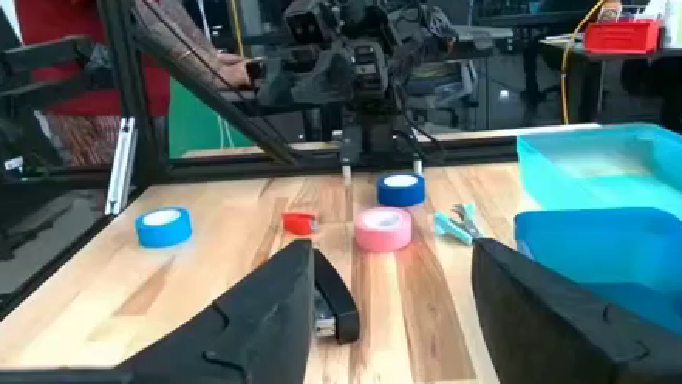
Operator: Suppose each object is pasted where the other one was. Is the blue roll at column 166, row 223 now to the left or right of the pink roll at column 382, row 225?
Robot: right
Operator: Sweeping the gripper from the image's left edge toward its right edge, which object does it meet first, the blue roll at column 166, row 223 or the pink roll at column 382, row 225?
Robot: the blue roll
